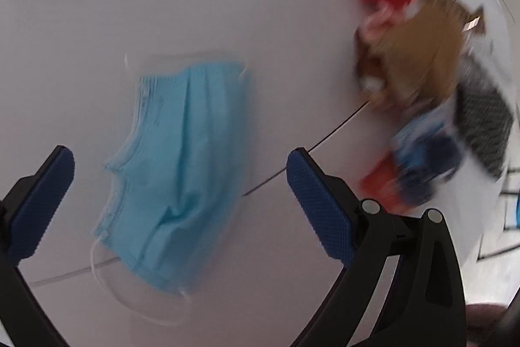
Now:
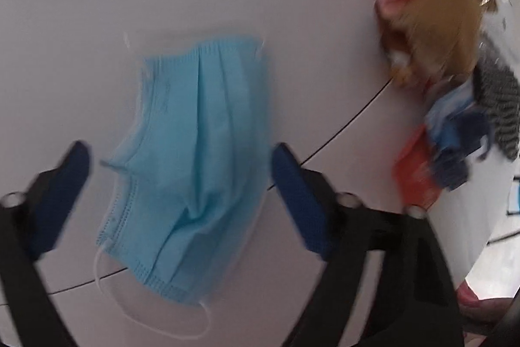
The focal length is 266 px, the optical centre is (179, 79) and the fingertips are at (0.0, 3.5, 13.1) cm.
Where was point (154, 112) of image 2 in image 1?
[148, 125]
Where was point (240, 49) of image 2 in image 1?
[225, 73]
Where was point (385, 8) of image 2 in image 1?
[368, 34]
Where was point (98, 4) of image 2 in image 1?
[102, 25]
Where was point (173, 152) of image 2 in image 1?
[160, 160]
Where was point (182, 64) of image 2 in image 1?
[173, 85]
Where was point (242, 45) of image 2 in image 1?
[226, 69]
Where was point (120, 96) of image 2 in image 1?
[118, 109]
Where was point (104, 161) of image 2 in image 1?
[104, 165]
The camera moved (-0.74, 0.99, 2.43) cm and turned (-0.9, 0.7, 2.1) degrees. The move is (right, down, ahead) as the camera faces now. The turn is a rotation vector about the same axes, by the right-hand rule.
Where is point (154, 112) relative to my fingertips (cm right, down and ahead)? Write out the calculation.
Same point in image 1: (148, 125)
Lens distortion: too large to triangulate
Depth by eye ≈ 14.6 cm
Right of the camera = (x - centre x) · depth / focal length = (154 - 179) · 14.6 / 266 = -1.4 cm
Down from the camera = (y - centre y) · depth / focal length = (112 - 79) · 14.6 / 266 = 1.8 cm
From the fingertips = (right, down, depth) - fingertips = (-1.4, 1.8, 14.6) - (0.0, 3.5, 13.1) = (-1.4, -1.7, 1.5) cm
Would the fingertips close on that exact spot? no
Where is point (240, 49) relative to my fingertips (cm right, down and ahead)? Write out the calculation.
Same point in image 1: (225, 73)
Lens distortion: small
Without the rotation = (225, 73) rotated by (0.9, -0.7, -2.1) degrees = (221, 67)
Shift in x = 221 - 240 = -19 px
Pixels from centre = 221 - 179 = 42 px
Depth = (focal length · move right - pixels from centre · move ahead) / shift = (266 · (-0.74) - 42 · 2.43) / (-19) = (-196.84 - 102.06) / (-19) = -298.9 / (-19) = 15.7 cm
Right of the camera = (x - centre x) · depth / focal length = (240 - 179) · 15.7 / 266 = 3.6 cm
Down from the camera = (y - centre y) · depth / focal length = (49 - 79) · 15.7 / 266 = -1.8 cm
From the fingertips = (right, down, depth) - fingertips = (3.6, -1.8, 15.7) - (0.0, 3.5, 13.1) = (3.6, -5.3, 2.6) cm
Would the fingertips close on that exact spot? no
